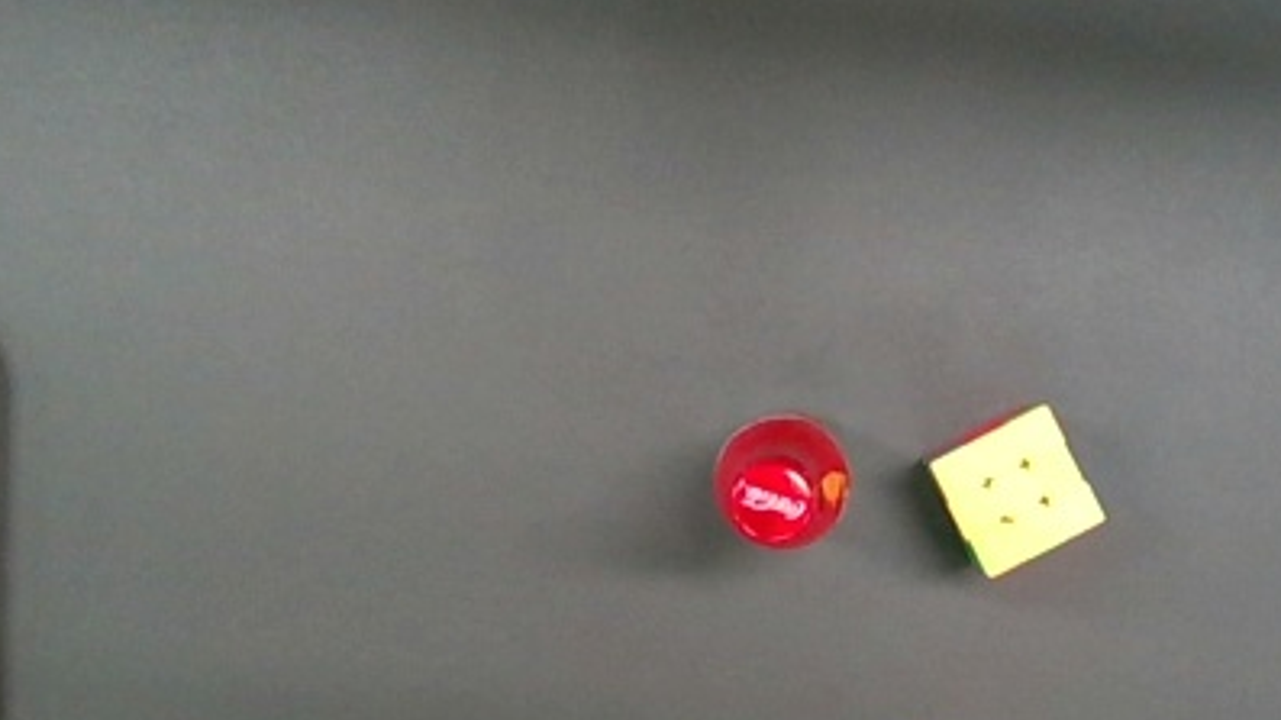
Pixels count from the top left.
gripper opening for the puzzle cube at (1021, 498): 2 inches
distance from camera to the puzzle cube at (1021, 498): 21 inches
